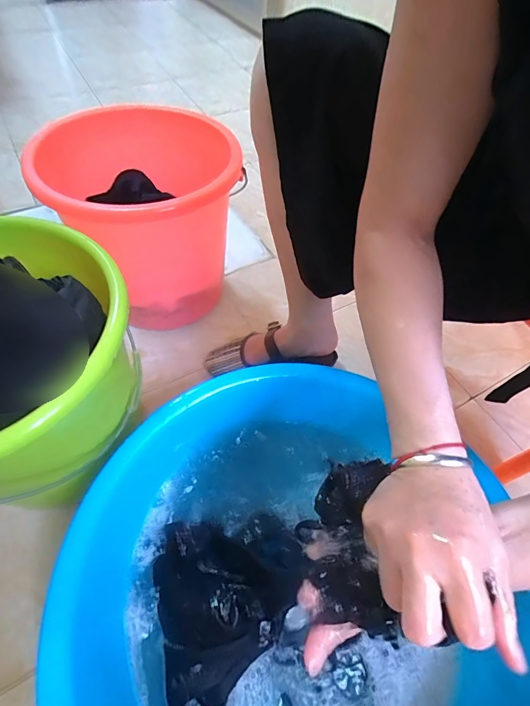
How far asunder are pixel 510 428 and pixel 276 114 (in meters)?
0.652

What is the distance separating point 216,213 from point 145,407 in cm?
35.7

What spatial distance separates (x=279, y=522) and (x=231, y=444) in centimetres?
12.5

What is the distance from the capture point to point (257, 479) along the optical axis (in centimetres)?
52.0

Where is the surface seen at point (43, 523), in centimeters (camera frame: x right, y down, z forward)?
(-30.7, 23.7, 49.5)

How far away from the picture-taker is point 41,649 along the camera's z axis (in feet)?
1.059

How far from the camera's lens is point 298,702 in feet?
1.306

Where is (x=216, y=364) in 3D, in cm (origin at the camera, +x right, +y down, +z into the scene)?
(-8.9, 2.1, 66.3)

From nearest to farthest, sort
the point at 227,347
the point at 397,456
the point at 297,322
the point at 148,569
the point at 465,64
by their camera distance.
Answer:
the point at 465,64
the point at 397,456
the point at 148,569
the point at 297,322
the point at 227,347

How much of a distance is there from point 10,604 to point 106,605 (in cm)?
16.3

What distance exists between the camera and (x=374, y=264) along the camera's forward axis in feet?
1.028

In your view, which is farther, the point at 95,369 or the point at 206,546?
the point at 206,546

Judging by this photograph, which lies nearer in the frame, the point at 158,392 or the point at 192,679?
the point at 192,679

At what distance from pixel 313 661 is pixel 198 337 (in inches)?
21.78

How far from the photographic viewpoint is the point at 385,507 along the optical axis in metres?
0.257

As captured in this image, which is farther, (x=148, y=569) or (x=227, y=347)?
(x=227, y=347)

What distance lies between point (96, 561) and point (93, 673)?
9.7cm

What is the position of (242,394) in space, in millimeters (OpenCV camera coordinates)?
(-31, 57, 492)

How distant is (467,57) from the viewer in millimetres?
207

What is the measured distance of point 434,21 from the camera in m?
0.213

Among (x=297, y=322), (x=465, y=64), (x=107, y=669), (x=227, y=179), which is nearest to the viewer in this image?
(x=465, y=64)

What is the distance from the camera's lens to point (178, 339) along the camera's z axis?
705 millimetres

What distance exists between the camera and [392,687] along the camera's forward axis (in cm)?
40.7
